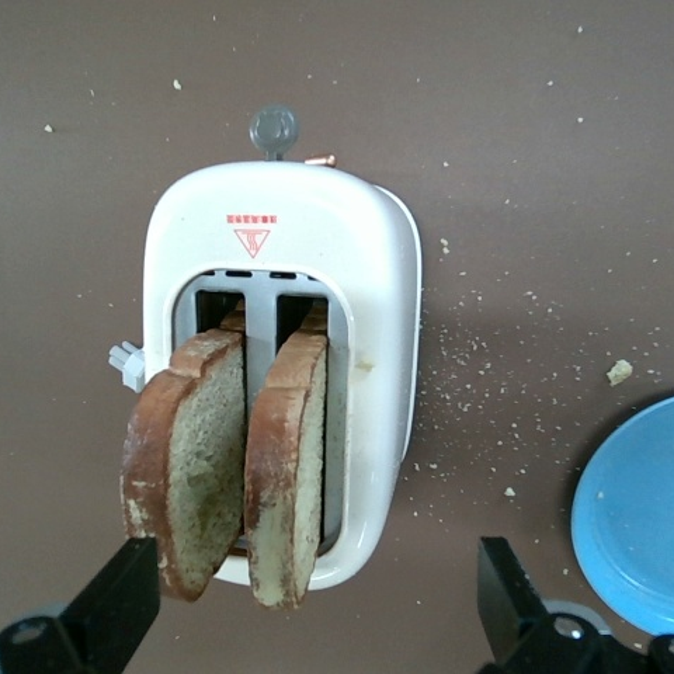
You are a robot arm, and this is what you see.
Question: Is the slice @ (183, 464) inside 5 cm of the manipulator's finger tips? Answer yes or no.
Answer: No.

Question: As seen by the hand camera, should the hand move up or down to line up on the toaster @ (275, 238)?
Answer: Up.

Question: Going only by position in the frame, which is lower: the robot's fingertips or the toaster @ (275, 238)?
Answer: The robot's fingertips.

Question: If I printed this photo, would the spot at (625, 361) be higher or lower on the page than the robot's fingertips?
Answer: Higher.

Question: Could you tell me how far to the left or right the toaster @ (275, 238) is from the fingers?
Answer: 2.6 cm to the left.

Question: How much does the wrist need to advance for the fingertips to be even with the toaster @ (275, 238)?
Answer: 9.4 cm.

